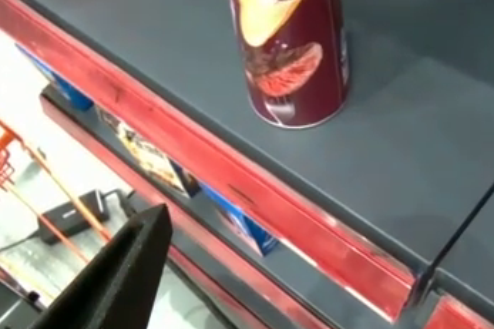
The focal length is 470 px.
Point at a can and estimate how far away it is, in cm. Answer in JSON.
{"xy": [288, 14], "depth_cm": 22.1}
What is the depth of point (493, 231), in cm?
26.4
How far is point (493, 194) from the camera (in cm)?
27.5
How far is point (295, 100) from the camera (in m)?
0.28
